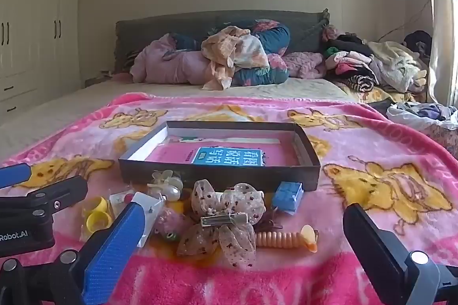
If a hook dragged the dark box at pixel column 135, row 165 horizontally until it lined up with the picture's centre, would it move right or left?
right
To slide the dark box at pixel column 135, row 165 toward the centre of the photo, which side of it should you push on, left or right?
left
